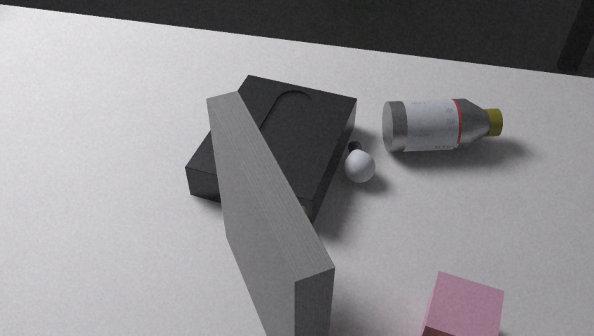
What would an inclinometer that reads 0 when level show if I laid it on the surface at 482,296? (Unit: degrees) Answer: approx. 0°
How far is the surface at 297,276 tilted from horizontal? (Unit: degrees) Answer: approx. 1°
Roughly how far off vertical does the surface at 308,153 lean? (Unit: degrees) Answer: approx. 90°
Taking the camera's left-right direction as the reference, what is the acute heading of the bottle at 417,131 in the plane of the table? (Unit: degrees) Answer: approx. 4°
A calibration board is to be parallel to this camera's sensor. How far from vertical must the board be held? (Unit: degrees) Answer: approx. 46°
